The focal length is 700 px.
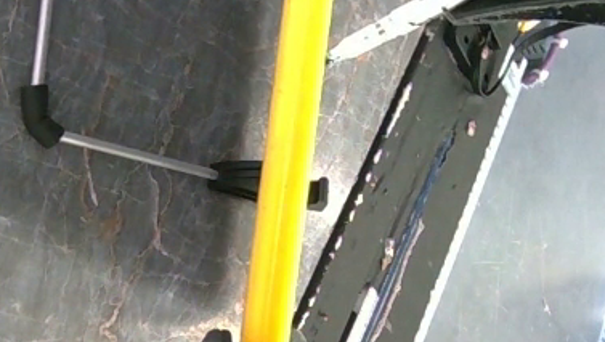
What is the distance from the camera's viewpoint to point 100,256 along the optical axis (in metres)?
0.30

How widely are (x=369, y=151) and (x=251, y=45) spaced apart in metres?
0.12

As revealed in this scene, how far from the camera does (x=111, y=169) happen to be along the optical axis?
30.9 centimetres

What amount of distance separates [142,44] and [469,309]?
13.94 inches

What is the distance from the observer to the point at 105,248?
1.001 ft

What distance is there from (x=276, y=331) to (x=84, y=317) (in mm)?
227

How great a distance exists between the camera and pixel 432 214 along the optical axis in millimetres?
511

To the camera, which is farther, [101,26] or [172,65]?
[172,65]

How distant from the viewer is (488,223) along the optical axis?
576 mm

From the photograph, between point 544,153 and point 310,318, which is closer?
point 310,318

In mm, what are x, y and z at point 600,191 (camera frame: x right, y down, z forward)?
(321, 25, 772)

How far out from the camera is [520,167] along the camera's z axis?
61.9 cm

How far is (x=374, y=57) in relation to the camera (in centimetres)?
45.5

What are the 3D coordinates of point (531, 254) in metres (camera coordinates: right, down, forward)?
(0.209, 0.078, 0.644)

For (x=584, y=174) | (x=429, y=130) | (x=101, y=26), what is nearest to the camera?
(x=101, y=26)

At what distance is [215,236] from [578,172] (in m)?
0.49

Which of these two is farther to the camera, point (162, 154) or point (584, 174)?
point (584, 174)

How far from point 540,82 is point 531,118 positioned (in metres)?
0.03

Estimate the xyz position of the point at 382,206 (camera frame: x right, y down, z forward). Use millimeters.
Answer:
(52, 25, 467)

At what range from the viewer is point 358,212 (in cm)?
44.6

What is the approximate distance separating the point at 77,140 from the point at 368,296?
232 mm

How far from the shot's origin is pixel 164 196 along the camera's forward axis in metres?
0.33

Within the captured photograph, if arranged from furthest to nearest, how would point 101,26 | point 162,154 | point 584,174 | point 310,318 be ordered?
point 584,174 → point 310,318 → point 162,154 → point 101,26
